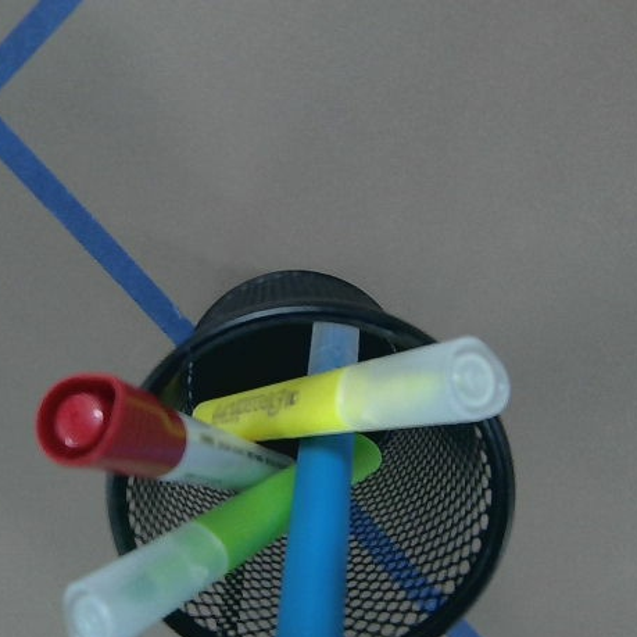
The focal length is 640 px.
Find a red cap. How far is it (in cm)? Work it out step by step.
Location: (96, 422)
Opposite edges: (105, 468), (119, 381)
Apparent span = √((119 − 105)² + (468 − 381)²) = 88 px
True span ≈ 1.5 cm
Distance = focal length × true span / apparent span = 640 × 1.5 / 88 = 10.9 cm
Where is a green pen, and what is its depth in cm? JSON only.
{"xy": [114, 602], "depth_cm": 12.2}
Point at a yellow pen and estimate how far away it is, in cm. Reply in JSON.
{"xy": [444, 382], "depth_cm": 11.9}
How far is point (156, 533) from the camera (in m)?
0.161
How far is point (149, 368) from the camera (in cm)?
23.7
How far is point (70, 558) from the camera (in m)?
0.253
